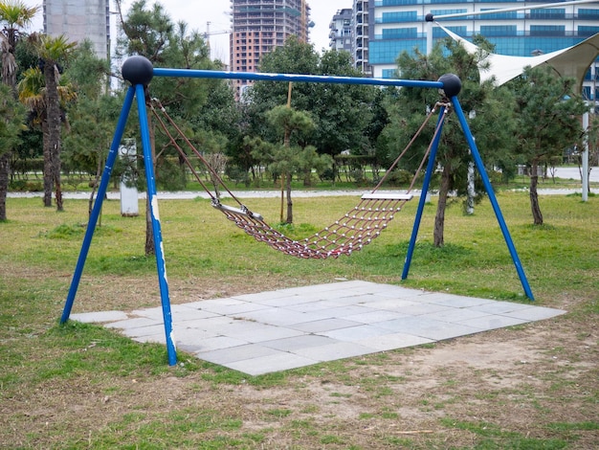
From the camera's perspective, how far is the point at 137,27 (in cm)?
1009

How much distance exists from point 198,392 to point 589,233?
1012 centimetres

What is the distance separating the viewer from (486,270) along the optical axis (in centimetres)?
958

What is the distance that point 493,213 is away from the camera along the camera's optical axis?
1739cm

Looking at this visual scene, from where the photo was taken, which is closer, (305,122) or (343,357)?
(343,357)

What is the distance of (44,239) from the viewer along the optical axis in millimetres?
12695

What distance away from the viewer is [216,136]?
10656 millimetres

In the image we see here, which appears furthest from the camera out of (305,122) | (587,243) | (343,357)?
(305,122)

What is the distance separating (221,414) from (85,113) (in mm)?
10649

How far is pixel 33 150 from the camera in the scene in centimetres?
3030

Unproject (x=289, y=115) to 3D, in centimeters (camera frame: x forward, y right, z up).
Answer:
(1395, -18, 193)

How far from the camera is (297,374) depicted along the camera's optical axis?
16.4 feet

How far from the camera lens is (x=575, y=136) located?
13672 millimetres

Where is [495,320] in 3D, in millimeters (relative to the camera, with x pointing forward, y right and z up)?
(6684, 1648, -802)

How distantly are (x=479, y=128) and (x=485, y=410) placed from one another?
6.18 meters

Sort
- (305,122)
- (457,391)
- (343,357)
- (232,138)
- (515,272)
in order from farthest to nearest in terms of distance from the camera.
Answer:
(232,138), (305,122), (515,272), (343,357), (457,391)

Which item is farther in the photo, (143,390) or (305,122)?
(305,122)

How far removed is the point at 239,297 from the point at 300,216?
8.67m

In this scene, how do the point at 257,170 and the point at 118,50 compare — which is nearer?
the point at 118,50

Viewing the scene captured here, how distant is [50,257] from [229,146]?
20.3 m

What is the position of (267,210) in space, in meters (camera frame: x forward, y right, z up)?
(18.44, -0.74, 0.34)

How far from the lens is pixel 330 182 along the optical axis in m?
33.0

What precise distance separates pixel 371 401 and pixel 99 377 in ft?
5.77
